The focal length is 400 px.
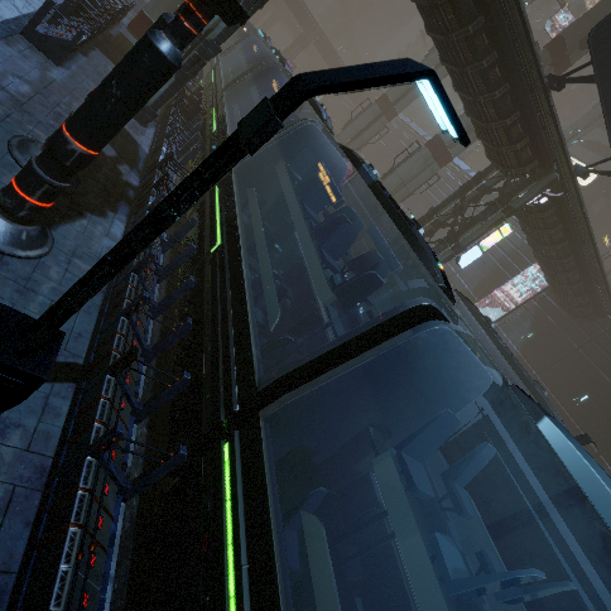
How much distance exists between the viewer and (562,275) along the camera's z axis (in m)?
22.4

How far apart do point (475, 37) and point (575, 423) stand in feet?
72.2

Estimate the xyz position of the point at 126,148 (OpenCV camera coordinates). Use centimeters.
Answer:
(-513, -459, 1222)

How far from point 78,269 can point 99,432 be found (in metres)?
3.69

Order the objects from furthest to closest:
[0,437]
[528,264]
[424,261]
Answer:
1. [528,264]
2. [424,261]
3. [0,437]

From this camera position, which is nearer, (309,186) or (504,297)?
(309,186)

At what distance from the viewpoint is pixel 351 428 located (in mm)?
5859

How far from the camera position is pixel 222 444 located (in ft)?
18.4

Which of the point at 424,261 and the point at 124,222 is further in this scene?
the point at 124,222

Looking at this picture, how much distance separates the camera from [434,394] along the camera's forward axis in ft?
18.7

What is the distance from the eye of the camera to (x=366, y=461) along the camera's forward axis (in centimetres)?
658

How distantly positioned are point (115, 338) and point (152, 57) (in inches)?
156

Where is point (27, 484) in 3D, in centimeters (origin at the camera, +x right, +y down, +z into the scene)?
(-310, 201, 491)

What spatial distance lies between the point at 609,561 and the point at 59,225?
2720 cm

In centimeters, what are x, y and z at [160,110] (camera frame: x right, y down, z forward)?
(-575, -792, 1683)

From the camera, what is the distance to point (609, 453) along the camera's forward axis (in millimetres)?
21671

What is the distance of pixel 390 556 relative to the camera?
5893mm

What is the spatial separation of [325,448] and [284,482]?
80 cm

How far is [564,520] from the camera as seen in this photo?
325 inches

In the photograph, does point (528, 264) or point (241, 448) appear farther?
point (528, 264)

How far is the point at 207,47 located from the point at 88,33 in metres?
3.83

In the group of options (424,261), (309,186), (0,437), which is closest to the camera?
(0,437)

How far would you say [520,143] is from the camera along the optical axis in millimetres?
16261
